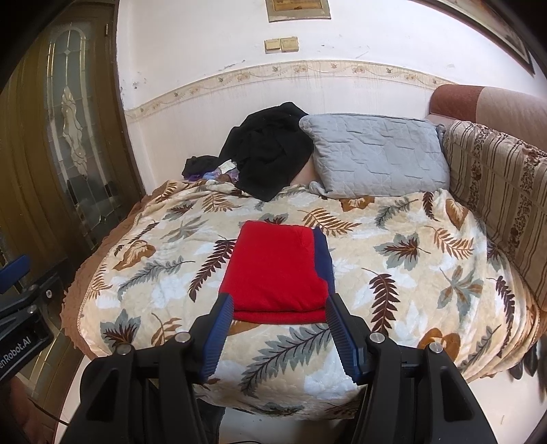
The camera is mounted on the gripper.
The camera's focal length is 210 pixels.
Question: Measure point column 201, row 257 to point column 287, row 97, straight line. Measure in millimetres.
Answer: 917 millimetres

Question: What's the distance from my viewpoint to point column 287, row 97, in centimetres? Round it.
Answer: 91 centimetres

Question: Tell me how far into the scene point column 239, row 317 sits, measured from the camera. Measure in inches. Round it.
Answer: 14 inches

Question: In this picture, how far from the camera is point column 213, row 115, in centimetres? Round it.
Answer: 100 centimetres

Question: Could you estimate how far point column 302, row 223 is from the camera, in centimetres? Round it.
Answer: 61 centimetres

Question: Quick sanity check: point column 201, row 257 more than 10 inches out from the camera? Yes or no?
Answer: Yes

